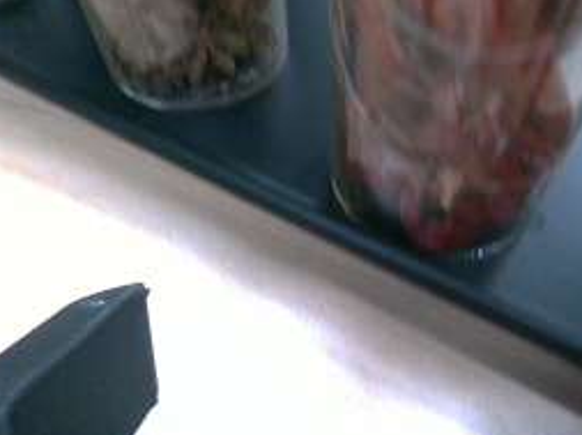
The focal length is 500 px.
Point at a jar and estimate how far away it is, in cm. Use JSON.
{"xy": [194, 42], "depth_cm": 15.3}
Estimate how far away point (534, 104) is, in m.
0.10
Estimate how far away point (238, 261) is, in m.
0.15
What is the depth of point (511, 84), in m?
0.10
